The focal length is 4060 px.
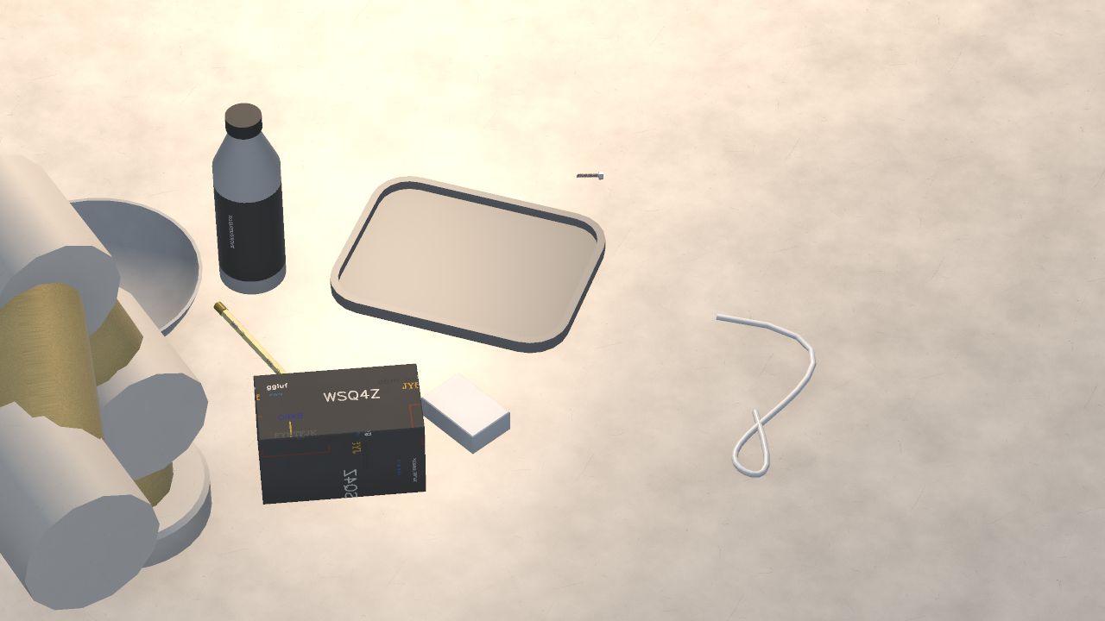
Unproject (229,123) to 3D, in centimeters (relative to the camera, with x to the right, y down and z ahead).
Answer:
(-26.1, -15.1, 328.5)

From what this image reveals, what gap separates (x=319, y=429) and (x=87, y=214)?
0.347m

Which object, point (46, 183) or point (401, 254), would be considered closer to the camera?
point (46, 183)

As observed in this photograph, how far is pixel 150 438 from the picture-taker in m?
3.097

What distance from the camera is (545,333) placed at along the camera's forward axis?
11.030 feet

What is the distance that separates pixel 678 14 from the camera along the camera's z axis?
11.999 ft

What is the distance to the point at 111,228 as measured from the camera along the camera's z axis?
3.404 m

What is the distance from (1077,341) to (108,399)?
0.832m

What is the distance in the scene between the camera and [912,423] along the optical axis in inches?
129.73

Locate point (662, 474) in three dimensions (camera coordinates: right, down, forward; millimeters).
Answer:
(88, 132, 3253)

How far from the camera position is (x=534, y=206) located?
3458 millimetres

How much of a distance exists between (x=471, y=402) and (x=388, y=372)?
0.087 m

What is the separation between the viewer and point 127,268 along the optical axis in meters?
3.402

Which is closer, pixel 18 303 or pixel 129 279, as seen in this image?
pixel 18 303

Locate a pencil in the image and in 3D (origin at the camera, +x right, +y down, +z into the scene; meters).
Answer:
(249, 338), at (-0.250, 0.023, 3.349)

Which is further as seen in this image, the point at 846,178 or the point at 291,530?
the point at 846,178

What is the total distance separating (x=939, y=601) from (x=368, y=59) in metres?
0.788

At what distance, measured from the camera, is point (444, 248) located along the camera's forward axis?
11.263 feet
